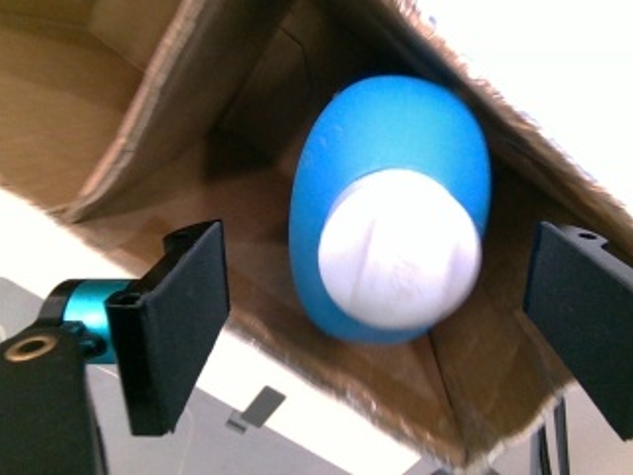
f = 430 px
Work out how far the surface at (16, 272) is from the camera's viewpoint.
Roughly 33.9 centimeters
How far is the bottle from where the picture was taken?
Roughly 8.1 centimeters
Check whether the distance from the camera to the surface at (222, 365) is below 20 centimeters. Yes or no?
No
